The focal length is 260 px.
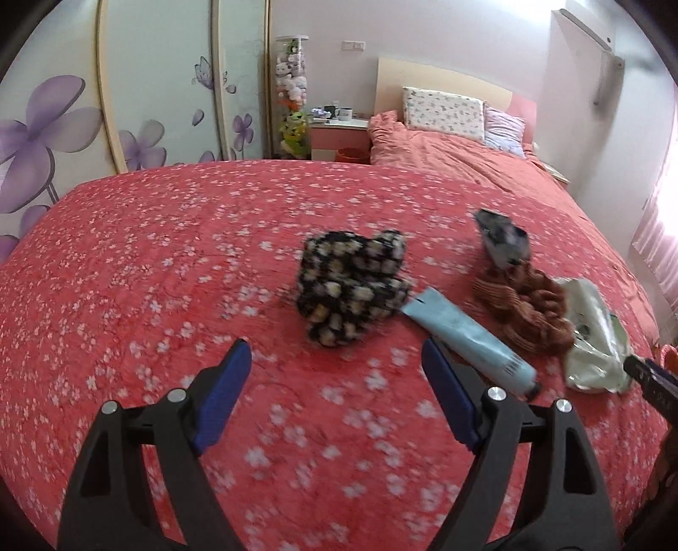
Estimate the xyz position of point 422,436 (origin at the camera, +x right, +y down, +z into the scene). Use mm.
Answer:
(48, 92, 124)

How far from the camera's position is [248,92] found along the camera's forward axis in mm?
1387

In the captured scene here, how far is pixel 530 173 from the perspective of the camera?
1317 millimetres

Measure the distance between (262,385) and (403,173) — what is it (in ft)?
1.16

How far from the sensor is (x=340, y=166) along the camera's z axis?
37.1cm

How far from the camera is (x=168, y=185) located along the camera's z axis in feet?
1.08

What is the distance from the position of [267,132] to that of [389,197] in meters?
2.07

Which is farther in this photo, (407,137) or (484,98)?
(484,98)

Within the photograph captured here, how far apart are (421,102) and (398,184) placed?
5.671 ft

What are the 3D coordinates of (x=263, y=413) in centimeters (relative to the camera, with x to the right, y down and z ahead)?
(-4.3, 7.8, 13.0)

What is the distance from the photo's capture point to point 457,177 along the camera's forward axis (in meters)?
1.04

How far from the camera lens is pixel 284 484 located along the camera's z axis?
0.10 meters

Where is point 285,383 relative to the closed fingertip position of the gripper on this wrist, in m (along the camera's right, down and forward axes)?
(-0.031, 0.029, 0.014)

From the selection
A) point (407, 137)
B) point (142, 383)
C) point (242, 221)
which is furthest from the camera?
point (407, 137)

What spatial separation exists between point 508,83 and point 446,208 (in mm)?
2339

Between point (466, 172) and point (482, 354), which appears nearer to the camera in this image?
point (482, 354)

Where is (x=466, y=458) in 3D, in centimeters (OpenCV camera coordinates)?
(7.5, 10.6, 11.2)

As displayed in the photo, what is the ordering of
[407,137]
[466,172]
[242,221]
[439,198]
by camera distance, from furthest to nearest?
[407,137], [466,172], [439,198], [242,221]

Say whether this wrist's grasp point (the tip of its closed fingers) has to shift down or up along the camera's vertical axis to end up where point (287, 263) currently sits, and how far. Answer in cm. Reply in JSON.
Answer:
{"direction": "up", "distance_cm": 4.6}

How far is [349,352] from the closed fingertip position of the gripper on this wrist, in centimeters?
3.5

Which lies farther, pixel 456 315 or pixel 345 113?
pixel 345 113

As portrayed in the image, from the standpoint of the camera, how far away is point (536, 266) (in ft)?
0.78

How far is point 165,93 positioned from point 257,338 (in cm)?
117.0

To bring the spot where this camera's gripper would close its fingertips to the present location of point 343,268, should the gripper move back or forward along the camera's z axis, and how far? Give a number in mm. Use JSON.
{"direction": "forward", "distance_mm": 31}

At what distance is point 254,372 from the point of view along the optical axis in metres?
0.15

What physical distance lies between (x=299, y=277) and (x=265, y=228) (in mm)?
100

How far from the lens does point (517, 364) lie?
0.13 metres
